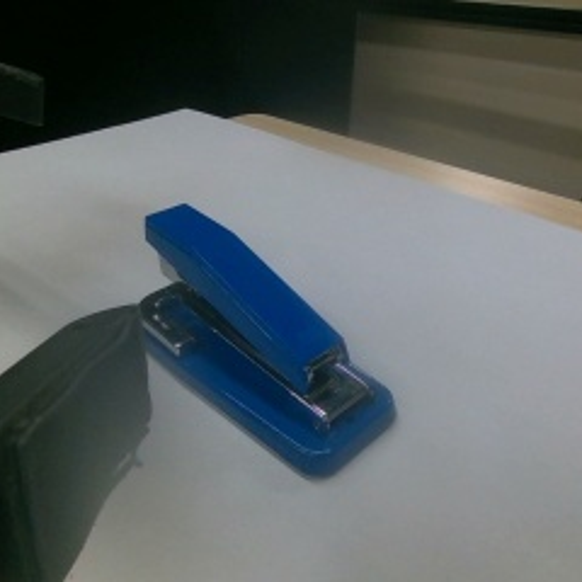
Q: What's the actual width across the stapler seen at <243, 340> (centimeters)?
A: 5.9
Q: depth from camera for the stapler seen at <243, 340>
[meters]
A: 0.221
